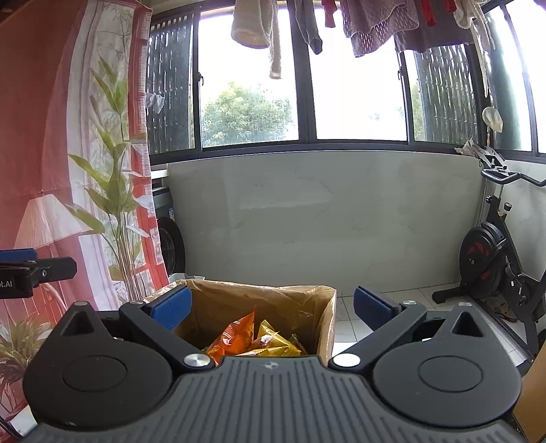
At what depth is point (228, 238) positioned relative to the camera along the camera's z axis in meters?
1.620

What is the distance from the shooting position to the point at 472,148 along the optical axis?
4.416ft

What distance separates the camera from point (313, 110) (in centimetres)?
152.4

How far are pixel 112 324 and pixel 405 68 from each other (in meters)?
1.995

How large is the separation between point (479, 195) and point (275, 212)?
151.1 centimetres

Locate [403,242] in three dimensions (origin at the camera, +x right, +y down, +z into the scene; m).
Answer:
(0.879, 0.111, 1.547)

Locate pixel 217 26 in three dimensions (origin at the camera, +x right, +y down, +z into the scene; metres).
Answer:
(-0.386, -1.423, 1.374)

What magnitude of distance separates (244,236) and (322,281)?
602 mm

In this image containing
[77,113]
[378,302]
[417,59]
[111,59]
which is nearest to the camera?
[378,302]

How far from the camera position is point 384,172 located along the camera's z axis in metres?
1.448

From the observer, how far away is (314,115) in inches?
60.27

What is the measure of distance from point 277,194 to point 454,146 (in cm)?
134.3

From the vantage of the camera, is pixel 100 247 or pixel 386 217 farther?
pixel 386 217

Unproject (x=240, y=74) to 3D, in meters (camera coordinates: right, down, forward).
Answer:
(-0.211, -1.012, 1.476)

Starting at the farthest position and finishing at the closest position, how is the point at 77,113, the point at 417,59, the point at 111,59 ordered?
1. the point at 417,59
2. the point at 111,59
3. the point at 77,113

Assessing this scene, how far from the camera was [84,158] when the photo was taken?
1.818 feet

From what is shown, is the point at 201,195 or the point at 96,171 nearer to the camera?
the point at 96,171

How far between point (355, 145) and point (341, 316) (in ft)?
3.574

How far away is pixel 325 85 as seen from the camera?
1475 millimetres

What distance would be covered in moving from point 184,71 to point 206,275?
1.485 metres

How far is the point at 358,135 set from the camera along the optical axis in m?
1.545

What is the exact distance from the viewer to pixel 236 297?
1.435 feet
